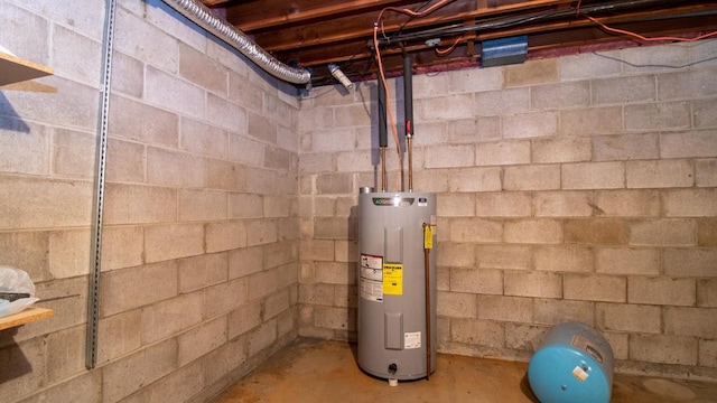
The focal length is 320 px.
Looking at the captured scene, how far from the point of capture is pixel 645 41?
202 centimetres

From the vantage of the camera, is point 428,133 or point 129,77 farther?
point 428,133

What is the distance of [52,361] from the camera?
1.12 m

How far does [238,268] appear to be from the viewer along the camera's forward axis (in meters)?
2.00

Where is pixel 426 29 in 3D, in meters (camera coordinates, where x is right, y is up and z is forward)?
(0.44, 1.11, 2.09)

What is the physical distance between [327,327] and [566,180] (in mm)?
2040

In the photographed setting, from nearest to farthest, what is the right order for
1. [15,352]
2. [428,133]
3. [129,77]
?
[15,352]
[129,77]
[428,133]

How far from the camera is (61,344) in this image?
115cm

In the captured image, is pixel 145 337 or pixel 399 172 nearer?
pixel 145 337

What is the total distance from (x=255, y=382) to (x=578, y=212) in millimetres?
2314

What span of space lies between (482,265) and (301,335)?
1539 mm

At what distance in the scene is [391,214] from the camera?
1928 millimetres

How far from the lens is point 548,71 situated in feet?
7.13

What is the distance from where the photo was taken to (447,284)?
233 centimetres

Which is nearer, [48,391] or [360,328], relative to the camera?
[48,391]

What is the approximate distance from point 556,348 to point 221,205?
1973 millimetres

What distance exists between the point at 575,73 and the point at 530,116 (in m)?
0.38

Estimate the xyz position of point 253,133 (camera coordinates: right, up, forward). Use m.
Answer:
(-0.71, 0.46, 2.17)

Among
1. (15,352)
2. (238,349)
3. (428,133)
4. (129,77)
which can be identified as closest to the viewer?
(15,352)

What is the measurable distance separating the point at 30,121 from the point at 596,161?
2804mm

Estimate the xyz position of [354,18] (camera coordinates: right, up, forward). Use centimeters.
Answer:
(-2, 117, 205)

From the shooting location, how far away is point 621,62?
2.06 metres

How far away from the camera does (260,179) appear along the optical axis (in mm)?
2219
